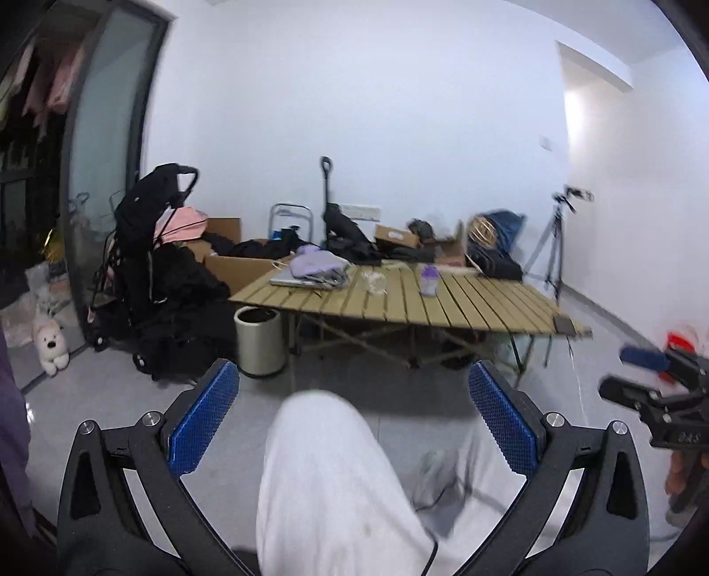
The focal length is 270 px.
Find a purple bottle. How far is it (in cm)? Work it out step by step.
Pixel: (428, 281)
Edge pixels: (428, 296), (429, 264)
Size in pixels = √((429 − 428)² + (296 − 264)²) = 32 px
Actual size ≈ 10.6 cm
Depth = focal length × actual size / size in pixels = 270 × 10.6 / 32 = 89.4 cm
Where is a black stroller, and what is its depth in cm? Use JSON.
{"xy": [150, 265], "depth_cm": 92.9}
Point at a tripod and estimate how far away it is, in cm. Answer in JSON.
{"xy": [555, 247], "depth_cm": 134.8}
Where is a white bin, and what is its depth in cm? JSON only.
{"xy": [259, 341], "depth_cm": 106.9}
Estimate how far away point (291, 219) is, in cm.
173.6
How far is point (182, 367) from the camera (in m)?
0.962
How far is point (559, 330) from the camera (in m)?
0.639
